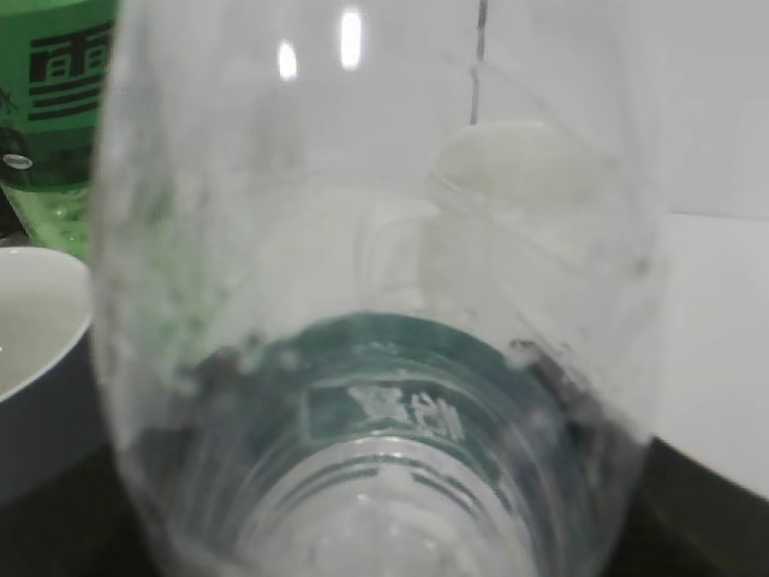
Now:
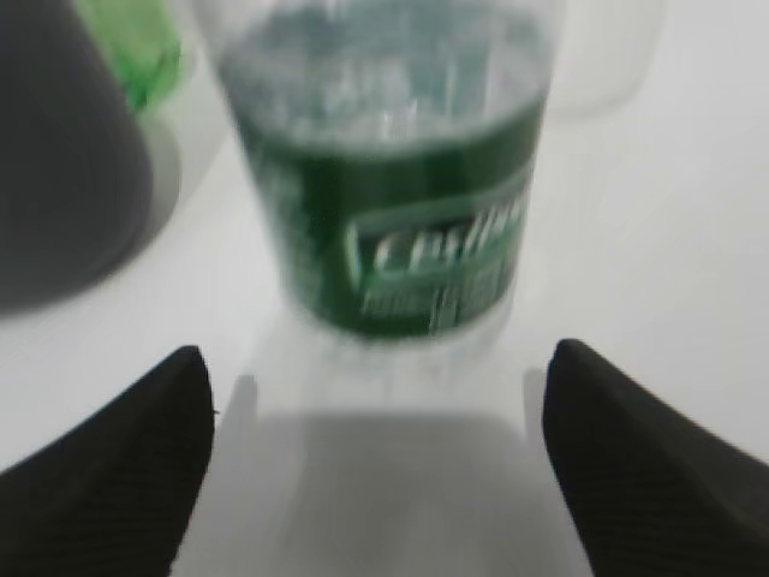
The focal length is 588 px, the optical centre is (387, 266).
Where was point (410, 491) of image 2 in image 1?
out of view
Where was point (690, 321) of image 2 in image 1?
out of view
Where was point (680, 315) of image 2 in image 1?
out of view
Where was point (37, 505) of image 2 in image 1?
on the gripper
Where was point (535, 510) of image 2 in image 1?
out of view
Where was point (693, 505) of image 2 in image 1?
on the gripper
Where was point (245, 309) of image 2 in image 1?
out of view
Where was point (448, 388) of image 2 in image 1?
out of view
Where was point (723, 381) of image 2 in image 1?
out of view
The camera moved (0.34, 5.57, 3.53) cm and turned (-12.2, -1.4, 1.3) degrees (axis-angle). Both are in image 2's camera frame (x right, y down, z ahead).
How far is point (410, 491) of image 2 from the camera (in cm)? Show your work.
Match in image 1: out of view, so can't triangulate
Depth by eye ≈ 12.2 cm
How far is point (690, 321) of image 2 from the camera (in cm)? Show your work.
Match in image 1: out of view, so can't triangulate
Depth by eye ≈ 14.1 cm
